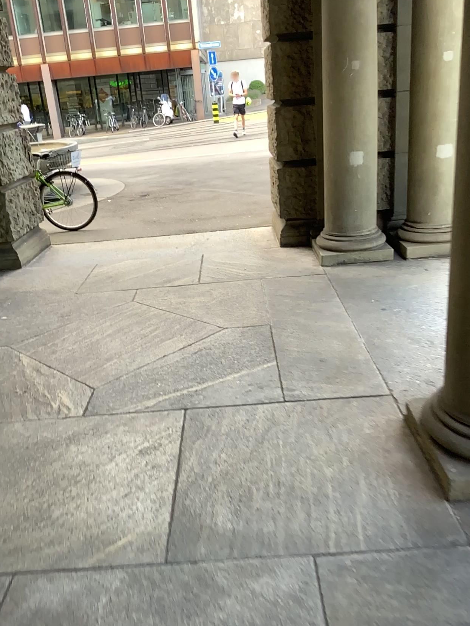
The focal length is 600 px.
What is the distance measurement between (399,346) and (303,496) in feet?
4.54

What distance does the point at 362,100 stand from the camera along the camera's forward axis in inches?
183

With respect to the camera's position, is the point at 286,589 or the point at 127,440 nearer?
the point at 286,589

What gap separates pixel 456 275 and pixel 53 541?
168 centimetres

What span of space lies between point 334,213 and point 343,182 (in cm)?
27

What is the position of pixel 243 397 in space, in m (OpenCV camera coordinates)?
(0.04, 0.42, 2.98)

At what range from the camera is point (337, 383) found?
9.92 ft

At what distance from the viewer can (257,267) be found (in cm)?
492

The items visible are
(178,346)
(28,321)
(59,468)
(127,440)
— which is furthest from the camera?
(28,321)

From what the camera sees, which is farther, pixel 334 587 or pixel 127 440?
pixel 127 440

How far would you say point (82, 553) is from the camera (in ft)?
6.71

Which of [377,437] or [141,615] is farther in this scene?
[377,437]

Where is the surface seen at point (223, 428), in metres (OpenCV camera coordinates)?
(-0.05, 0.52, 2.72)

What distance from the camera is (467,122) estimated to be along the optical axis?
1.91 m

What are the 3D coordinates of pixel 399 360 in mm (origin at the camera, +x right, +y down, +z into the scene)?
(867, 252, 3188)

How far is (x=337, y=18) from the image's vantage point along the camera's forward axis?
4.48m

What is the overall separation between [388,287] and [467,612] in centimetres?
279

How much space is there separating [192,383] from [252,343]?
0.55 metres

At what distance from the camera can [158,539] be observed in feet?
6.82

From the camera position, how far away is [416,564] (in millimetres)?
1893

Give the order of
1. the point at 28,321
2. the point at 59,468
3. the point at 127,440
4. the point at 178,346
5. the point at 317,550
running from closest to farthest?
the point at 317,550 → the point at 59,468 → the point at 127,440 → the point at 178,346 → the point at 28,321

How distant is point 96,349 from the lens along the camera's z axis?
3.66 m

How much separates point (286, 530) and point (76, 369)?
1.78 metres
